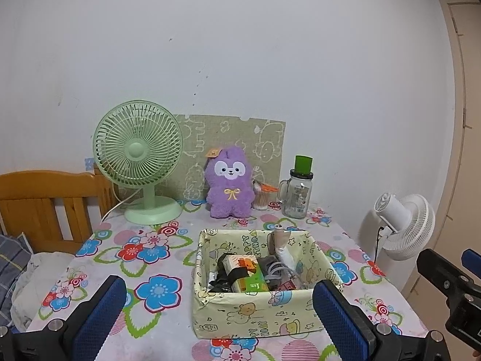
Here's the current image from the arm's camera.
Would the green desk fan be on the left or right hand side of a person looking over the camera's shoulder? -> Left.
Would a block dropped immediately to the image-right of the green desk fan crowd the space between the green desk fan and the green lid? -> Yes.
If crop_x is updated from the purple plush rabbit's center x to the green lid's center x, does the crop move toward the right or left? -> Right.
